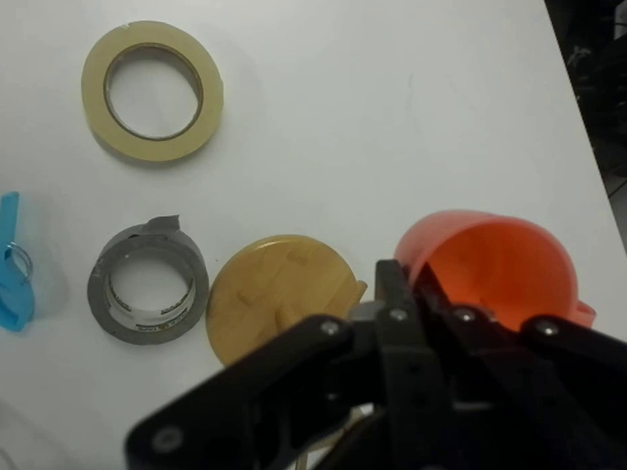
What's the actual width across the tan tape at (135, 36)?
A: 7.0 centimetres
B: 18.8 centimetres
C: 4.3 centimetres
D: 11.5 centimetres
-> D
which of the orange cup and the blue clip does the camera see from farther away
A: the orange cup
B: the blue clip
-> B
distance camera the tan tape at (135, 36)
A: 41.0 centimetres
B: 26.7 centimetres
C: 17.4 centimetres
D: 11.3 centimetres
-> A
